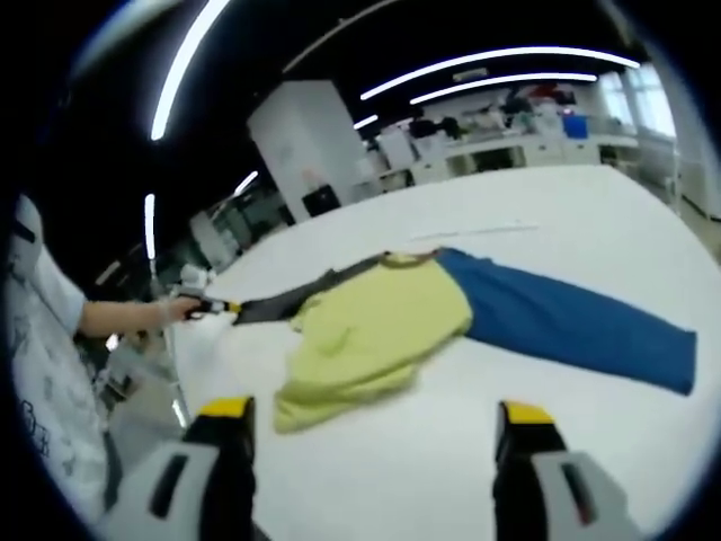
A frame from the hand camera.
Query: Can you tell how far the point at (454,138) is from the camera? [metres] Reply in plain English.
Result: It's 4.02 metres away.
Query: 3.1 metres — is the point at (246,188) closer than that to the camera?
Result: no
Query: Need the closer of the point at (460,120) and the point at (281,163) to the camera. Reply in plain English.
Result: Should be the point at (281,163).
Query: What distance separates the point at (276,129) from the point at (287,459)? [metres] Reply in plain English.
Result: It comes to 3.38 metres.
